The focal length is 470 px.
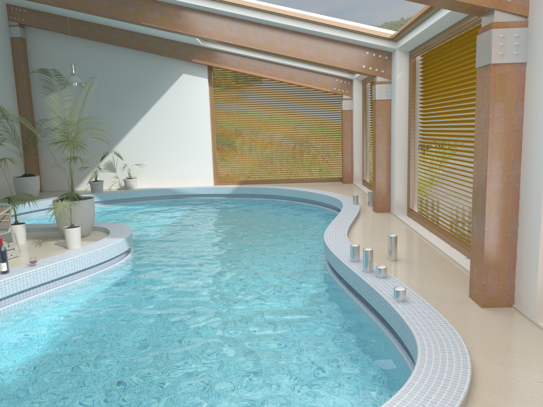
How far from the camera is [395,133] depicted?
870cm

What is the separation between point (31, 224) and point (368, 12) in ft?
49.6

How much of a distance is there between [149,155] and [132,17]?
20.3 ft

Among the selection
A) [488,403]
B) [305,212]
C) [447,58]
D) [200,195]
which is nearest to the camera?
[488,403]

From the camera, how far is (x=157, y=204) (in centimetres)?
1310

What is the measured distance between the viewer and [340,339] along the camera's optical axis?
4392 millimetres

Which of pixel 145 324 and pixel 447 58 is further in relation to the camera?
pixel 447 58

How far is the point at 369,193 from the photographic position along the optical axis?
10.1 metres

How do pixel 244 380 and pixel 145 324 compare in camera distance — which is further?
pixel 145 324

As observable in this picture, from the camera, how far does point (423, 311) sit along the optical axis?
4.12 metres

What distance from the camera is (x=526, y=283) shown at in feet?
13.5

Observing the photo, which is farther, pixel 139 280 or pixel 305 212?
pixel 305 212

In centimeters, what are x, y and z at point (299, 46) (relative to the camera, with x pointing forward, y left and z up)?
(887, -52, 295)

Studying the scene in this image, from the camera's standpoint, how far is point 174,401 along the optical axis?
136 inches

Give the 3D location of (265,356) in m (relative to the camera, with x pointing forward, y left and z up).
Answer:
(4.10, 0.05, -1.34)

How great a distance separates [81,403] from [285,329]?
1.95 metres

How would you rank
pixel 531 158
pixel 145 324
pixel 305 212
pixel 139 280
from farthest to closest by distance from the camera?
pixel 305 212
pixel 139 280
pixel 145 324
pixel 531 158

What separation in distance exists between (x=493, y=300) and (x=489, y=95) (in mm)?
1863

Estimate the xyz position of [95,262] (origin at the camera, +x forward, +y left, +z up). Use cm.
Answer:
(671, 251, -84)

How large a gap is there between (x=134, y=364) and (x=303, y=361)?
4.74 ft

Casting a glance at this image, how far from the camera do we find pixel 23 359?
4.20m

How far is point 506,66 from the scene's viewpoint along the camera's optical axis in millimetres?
4023

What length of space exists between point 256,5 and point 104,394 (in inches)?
271
